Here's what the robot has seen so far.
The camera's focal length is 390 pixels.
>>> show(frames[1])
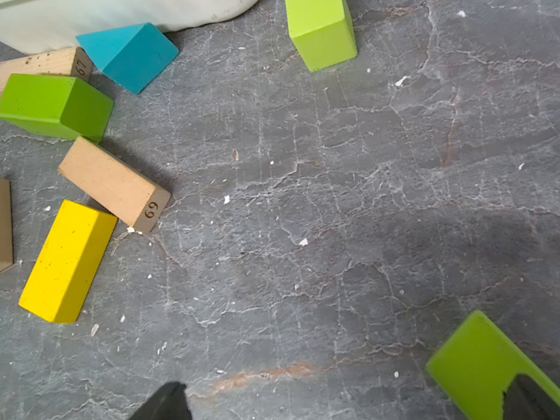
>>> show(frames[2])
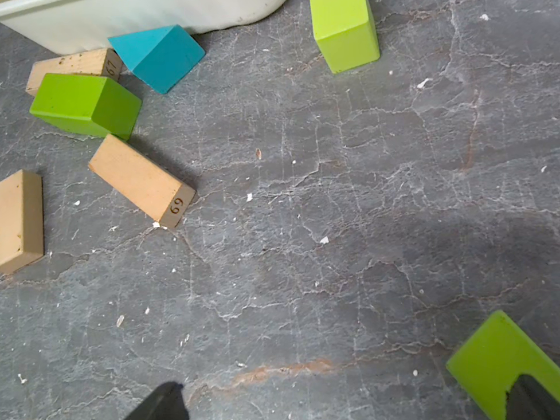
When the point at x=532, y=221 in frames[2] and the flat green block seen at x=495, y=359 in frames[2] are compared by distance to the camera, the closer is the flat green block seen at x=495, y=359 in frames[2].
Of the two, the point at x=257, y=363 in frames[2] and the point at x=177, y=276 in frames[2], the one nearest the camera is the point at x=257, y=363 in frames[2].
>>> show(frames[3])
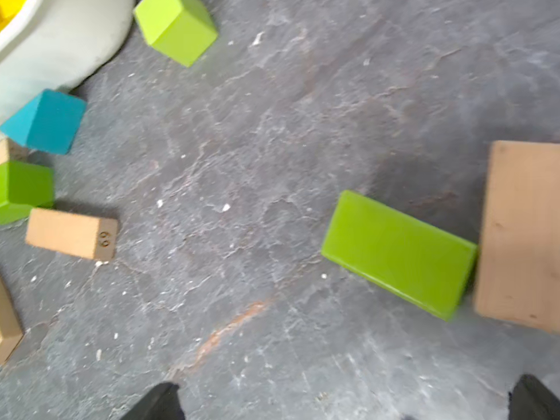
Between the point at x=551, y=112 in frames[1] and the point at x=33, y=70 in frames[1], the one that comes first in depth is the point at x=551, y=112 in frames[1].
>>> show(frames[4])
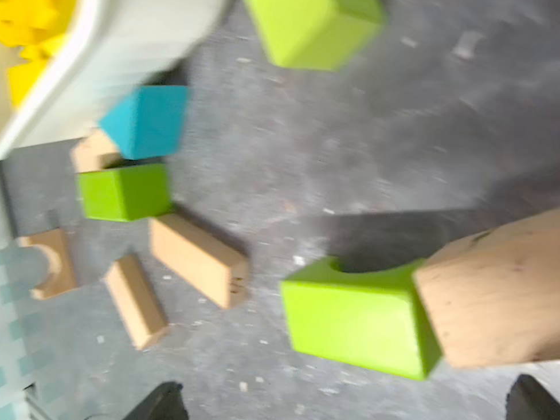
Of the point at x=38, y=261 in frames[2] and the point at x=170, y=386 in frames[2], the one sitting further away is the point at x=38, y=261 in frames[2].
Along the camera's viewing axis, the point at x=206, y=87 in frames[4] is 21.0 centimeters out.
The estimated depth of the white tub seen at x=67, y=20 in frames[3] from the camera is 25.3 centimeters.
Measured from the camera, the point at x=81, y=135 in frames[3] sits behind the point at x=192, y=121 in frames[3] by 5.8 centimeters.
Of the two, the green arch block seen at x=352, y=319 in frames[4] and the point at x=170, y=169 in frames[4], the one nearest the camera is the green arch block seen at x=352, y=319 in frames[4].
